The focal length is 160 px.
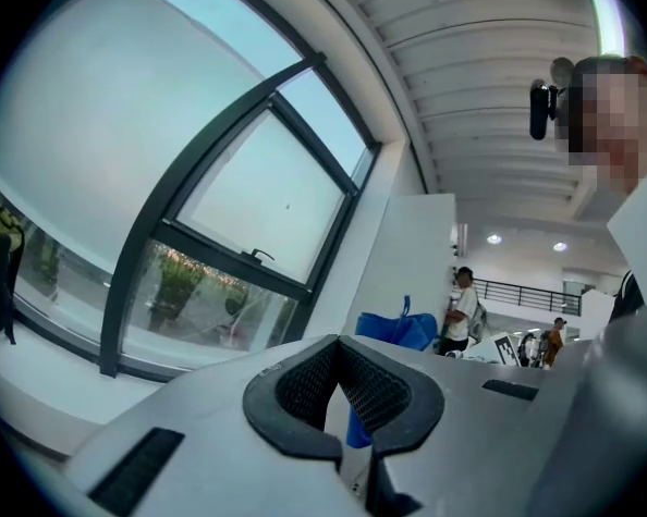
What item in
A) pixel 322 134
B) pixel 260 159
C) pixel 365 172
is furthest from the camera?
pixel 365 172

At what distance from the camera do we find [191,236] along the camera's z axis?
1.889 ft

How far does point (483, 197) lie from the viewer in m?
1.558

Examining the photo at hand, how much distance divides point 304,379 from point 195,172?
0.800 meters

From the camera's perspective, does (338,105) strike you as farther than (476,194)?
No

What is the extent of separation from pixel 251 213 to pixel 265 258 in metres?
0.249

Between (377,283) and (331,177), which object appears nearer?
(377,283)

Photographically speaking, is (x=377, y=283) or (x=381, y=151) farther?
(x=381, y=151)

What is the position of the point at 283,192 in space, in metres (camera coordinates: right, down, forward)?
(-0.230, -0.379, 0.892)

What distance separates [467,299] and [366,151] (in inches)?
70.23

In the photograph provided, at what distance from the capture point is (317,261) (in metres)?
1.105

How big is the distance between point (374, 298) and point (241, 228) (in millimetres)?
771

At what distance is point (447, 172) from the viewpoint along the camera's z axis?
1.579m

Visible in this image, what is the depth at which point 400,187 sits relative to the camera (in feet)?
3.898

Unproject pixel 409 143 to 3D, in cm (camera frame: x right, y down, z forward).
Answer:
(81.8, -112.6, 127.4)

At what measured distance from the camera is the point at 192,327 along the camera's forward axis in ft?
2.369

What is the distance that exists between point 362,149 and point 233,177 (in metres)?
1.217

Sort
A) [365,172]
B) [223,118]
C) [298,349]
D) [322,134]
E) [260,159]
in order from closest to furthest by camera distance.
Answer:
[298,349] → [223,118] → [260,159] → [322,134] → [365,172]

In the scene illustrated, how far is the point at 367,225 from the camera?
1072mm

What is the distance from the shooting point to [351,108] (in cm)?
111.4

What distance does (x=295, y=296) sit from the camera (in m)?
1.001

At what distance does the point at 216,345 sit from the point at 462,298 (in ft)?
6.834

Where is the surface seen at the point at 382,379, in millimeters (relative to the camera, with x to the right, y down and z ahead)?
(27, 57, 64)
